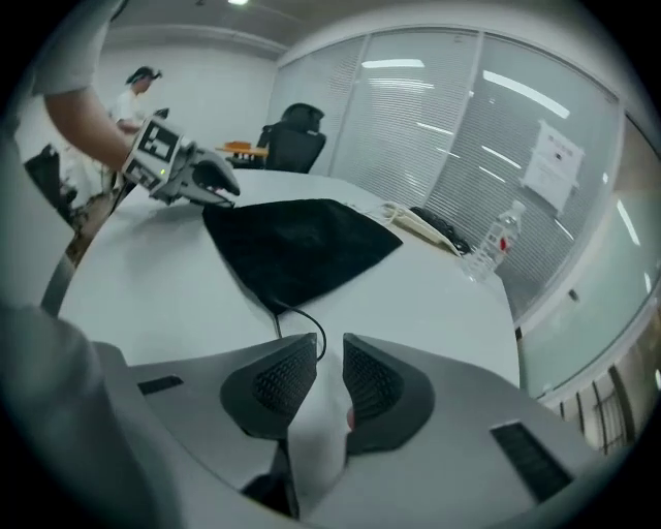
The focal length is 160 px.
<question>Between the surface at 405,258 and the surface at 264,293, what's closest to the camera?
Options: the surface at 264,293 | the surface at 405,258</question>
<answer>the surface at 264,293</answer>
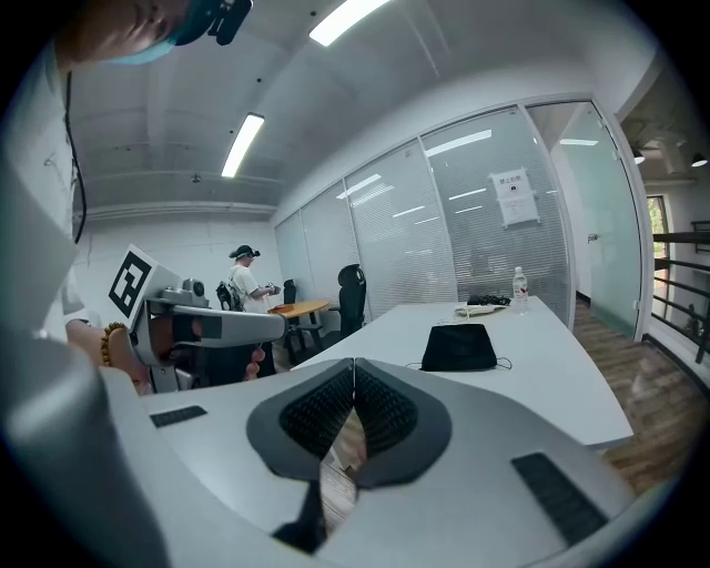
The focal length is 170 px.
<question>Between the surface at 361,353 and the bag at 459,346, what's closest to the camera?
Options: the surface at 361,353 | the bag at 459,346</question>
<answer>the bag at 459,346</answer>
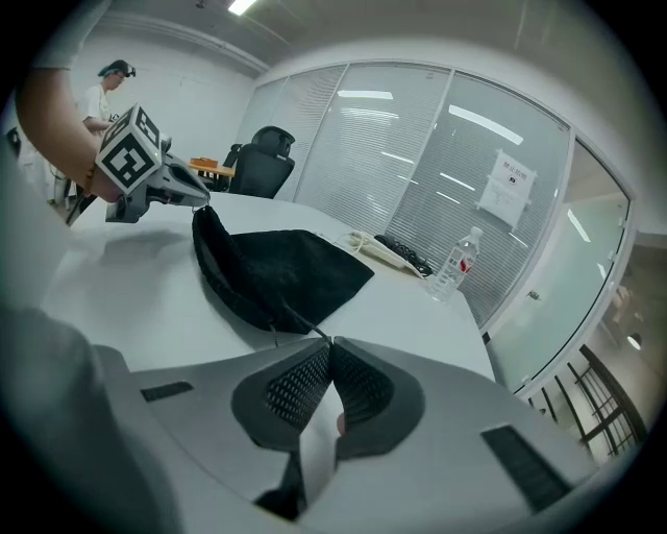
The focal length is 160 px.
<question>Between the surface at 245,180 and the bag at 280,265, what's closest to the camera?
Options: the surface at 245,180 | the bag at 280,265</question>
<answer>the bag at 280,265</answer>
